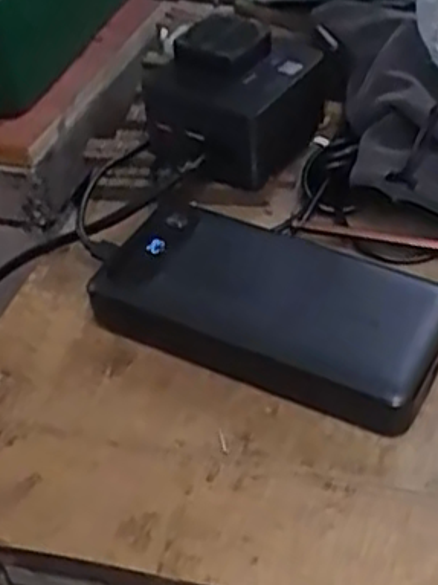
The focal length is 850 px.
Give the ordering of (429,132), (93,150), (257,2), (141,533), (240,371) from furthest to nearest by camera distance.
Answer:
(257,2) > (93,150) > (429,132) > (240,371) > (141,533)

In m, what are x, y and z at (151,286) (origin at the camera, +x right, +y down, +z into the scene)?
(-0.029, -0.003, 0.380)

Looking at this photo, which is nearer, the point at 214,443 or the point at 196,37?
the point at 214,443

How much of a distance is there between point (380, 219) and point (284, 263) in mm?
71

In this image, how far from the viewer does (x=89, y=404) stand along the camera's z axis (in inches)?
14.56

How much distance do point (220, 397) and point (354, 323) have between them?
6.6 cm

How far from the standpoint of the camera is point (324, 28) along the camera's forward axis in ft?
1.65

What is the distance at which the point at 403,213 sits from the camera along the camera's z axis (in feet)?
1.38

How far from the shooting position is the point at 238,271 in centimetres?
38.4

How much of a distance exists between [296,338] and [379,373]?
3.8 centimetres

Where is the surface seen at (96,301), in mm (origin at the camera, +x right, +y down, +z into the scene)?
(-55, 4, 389)

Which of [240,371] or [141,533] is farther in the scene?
[240,371]

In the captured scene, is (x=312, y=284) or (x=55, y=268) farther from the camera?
(x=55, y=268)

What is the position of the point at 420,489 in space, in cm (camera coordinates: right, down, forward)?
(7.7, 7.6, 32.2)

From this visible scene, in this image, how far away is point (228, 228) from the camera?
0.41 meters

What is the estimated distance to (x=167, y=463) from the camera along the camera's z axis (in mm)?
343

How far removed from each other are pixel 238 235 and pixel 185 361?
66 mm

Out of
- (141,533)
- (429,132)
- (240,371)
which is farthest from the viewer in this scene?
(429,132)

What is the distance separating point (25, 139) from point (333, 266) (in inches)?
11.85

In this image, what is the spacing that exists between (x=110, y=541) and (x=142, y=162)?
0.754 ft

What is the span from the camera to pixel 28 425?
360 millimetres

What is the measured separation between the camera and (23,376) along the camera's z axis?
383mm

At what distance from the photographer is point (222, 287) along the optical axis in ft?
1.24
